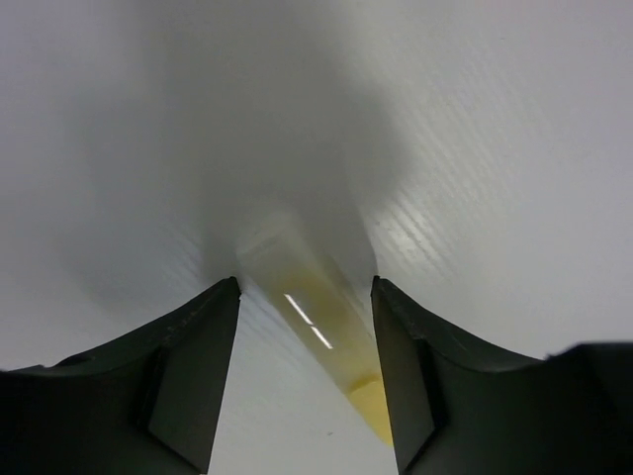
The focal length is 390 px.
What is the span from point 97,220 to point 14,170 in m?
0.029

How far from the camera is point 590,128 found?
0.442 ft

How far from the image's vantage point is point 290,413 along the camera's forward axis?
0.179m

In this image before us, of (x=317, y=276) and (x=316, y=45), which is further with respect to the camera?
(x=317, y=276)

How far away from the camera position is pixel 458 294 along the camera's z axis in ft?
0.523

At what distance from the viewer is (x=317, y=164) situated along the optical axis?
0.133 meters

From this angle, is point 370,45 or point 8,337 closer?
point 370,45

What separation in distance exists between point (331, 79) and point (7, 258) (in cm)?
13.1

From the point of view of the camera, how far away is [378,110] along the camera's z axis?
127 mm

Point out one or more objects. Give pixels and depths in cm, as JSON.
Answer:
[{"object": "yellow stick", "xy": [309, 322], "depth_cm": 15.9}, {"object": "counter", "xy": [494, 147], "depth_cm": 13.5}]

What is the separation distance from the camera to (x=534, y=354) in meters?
0.176

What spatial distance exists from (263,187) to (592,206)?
0.411 feet

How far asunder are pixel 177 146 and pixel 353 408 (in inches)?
5.43

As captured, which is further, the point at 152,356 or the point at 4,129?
the point at 4,129

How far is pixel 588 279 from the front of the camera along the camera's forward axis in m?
0.161

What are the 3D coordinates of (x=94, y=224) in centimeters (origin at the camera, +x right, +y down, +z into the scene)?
(-8.0, -0.5, 13.6)

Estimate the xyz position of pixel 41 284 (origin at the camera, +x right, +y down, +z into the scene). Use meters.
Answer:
(-0.105, 0.017, 0.144)

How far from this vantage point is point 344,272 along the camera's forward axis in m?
0.151
